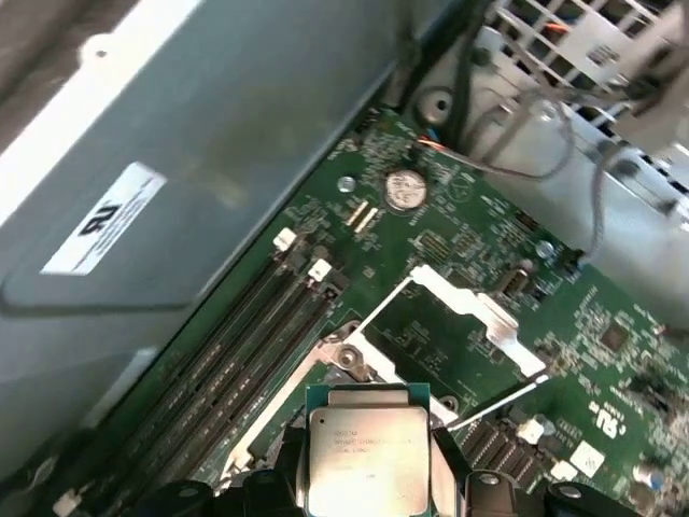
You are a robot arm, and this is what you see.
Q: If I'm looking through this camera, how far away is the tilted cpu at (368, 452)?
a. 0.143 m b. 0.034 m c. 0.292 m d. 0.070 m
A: a
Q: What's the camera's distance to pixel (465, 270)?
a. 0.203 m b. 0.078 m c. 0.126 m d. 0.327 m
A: a
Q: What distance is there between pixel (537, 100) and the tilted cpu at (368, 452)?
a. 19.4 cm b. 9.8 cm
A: a
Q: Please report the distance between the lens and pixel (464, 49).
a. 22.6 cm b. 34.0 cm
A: a
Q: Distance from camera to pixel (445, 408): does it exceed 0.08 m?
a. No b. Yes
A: b
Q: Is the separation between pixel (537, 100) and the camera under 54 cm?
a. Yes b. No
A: a
